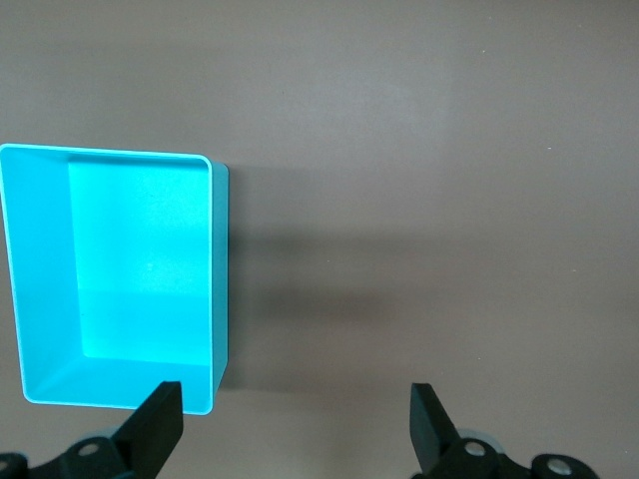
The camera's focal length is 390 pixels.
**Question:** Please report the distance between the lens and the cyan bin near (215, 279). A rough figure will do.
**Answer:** Roughly 47 cm.

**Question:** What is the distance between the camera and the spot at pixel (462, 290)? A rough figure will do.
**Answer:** Depth: 55 cm.

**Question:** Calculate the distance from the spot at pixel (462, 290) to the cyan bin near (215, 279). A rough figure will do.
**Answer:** Roughly 34 cm.

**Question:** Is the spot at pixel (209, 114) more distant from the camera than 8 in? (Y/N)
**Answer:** Y

